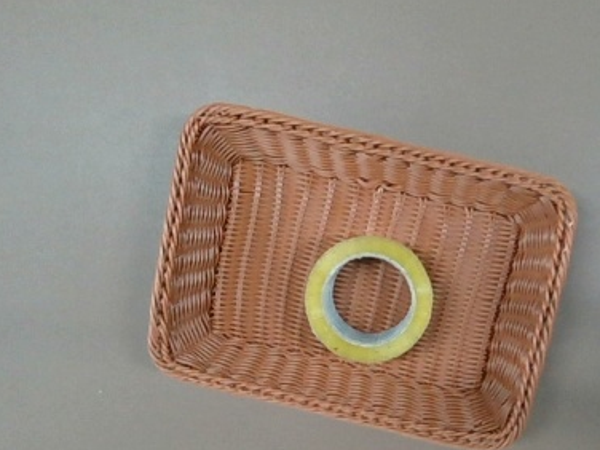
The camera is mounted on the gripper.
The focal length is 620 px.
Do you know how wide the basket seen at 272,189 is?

Around 246 millimetres

